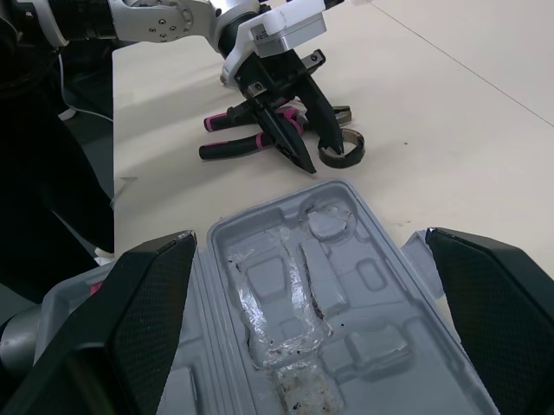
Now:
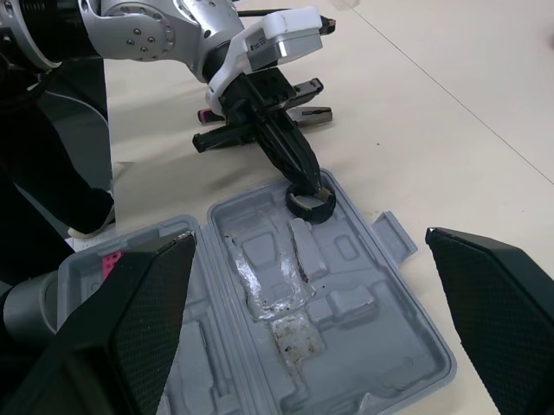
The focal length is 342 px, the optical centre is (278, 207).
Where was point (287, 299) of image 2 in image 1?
[298, 339]
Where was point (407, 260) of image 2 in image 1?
hidden
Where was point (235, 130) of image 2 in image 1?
moved
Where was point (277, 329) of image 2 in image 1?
[284, 380]
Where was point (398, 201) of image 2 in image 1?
[435, 215]
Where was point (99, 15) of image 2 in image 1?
moved
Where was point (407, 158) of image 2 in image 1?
[444, 163]
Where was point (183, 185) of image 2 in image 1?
[186, 202]
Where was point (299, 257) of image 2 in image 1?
[312, 287]
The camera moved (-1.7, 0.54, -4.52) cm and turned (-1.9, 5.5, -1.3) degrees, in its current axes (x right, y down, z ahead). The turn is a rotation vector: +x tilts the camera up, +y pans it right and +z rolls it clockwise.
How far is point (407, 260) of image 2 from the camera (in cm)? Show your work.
Match in image 1: hidden, so can't triangulate
Estimated depth ≈ 27.0 cm
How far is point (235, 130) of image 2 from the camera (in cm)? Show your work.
Match in image 1: it moved, so can't triangulate
Estimated depth ≈ 28.2 cm
